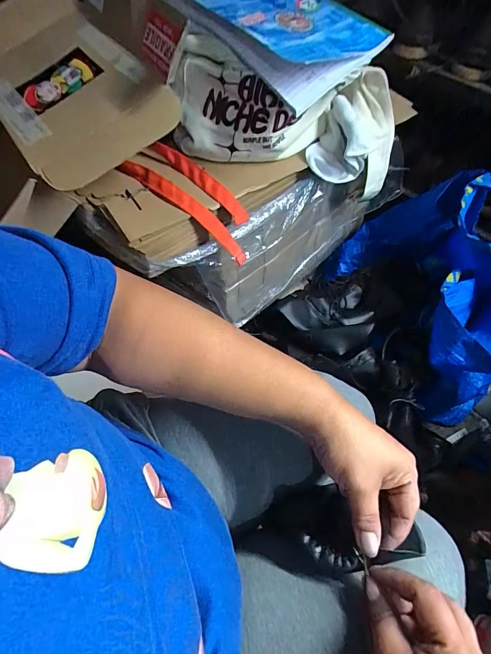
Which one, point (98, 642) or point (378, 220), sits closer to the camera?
point (98, 642)

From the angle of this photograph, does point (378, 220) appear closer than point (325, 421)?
No

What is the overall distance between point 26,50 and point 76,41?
0.091m

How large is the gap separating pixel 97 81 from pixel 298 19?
274 millimetres

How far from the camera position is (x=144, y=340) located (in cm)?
26.4

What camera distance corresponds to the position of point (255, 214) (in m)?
0.521

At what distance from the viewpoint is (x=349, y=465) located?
27.0 cm

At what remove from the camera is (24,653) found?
12.3 centimetres

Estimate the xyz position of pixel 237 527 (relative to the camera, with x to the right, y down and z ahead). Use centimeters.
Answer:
(-0.9, 20.5, 36.1)

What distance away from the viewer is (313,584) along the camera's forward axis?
294mm

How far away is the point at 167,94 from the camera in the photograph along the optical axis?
1.397 feet

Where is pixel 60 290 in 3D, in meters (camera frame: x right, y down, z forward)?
(-0.121, -0.024, 0.232)

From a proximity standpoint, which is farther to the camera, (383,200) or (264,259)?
(383,200)

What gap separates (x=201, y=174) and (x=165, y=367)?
1.154ft

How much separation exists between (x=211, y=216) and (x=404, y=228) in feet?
1.561

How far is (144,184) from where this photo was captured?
50.7 centimetres

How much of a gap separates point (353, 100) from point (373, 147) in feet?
0.346

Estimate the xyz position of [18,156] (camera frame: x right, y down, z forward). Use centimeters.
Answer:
(-29.8, -22.4, 46.2)

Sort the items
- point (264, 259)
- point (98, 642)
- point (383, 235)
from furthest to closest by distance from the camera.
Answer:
point (383, 235) > point (264, 259) > point (98, 642)

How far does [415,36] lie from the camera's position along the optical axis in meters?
0.562

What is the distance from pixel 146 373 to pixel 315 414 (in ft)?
0.444

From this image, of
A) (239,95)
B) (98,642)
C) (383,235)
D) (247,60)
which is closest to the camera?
(98,642)

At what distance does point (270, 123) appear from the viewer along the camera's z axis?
46.6 cm
